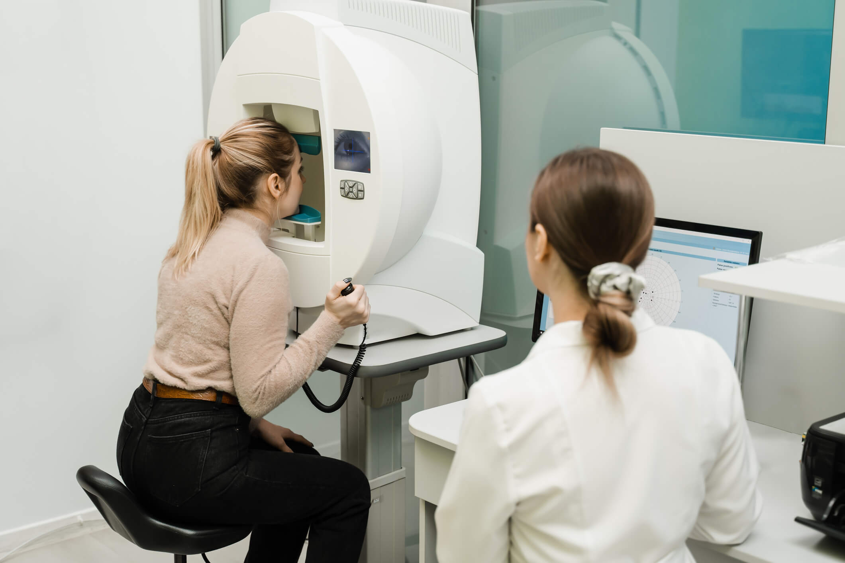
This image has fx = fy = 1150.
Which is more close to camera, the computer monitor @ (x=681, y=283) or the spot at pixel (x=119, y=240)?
The computer monitor @ (x=681, y=283)
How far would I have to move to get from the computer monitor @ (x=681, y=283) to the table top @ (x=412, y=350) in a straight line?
0.61 m
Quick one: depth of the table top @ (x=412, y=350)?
2.55 m
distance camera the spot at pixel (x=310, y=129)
2.47 m
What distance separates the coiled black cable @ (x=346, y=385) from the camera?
2.44 m
